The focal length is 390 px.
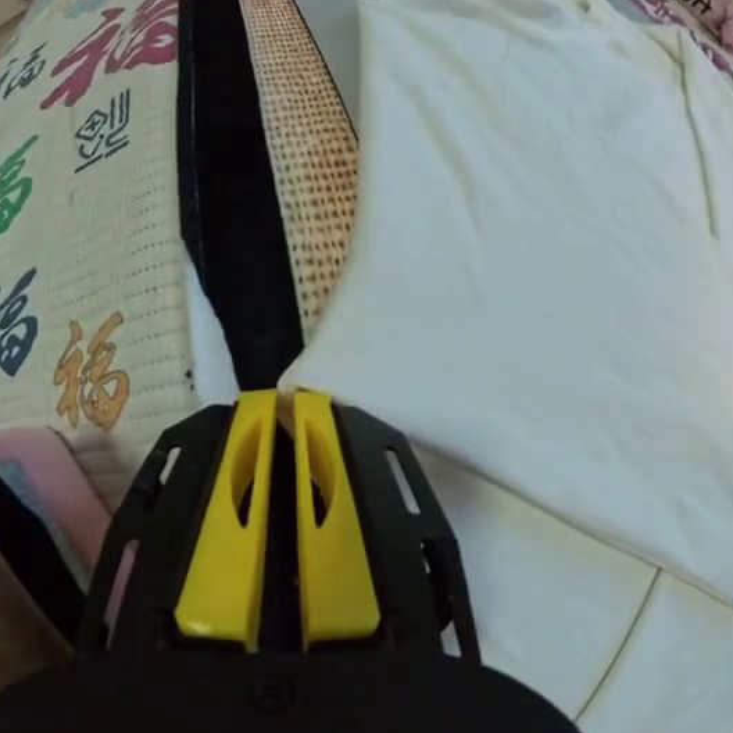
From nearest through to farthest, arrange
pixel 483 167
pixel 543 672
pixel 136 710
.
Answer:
pixel 136 710 → pixel 543 672 → pixel 483 167

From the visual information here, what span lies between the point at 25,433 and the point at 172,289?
114 mm

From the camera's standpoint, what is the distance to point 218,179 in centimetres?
20.0

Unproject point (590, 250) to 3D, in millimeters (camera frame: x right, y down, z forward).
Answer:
(131, -66, 205)

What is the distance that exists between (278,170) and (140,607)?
0.22 metres

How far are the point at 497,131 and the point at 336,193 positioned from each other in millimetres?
113

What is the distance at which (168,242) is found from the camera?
0.19 meters

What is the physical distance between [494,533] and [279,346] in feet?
0.45

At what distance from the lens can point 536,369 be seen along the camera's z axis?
0.19m

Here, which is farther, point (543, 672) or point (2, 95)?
point (2, 95)

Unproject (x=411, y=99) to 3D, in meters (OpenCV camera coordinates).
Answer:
(0.036, -0.169, 0.219)

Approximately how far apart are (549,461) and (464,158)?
6.68 inches

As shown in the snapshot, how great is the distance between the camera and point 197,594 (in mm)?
57

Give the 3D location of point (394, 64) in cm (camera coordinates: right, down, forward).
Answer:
(3.0, -20.6, 22.6)

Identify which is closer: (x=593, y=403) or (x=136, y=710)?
(x=136, y=710)

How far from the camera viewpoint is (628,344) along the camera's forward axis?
195mm

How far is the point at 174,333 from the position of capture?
0.593ft

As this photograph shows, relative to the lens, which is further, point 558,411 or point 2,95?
point 2,95

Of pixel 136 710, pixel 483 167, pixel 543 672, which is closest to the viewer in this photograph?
pixel 136 710

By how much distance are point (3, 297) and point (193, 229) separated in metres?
0.17

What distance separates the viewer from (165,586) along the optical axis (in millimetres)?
57

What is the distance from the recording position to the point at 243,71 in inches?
8.88

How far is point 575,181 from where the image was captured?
0.704ft
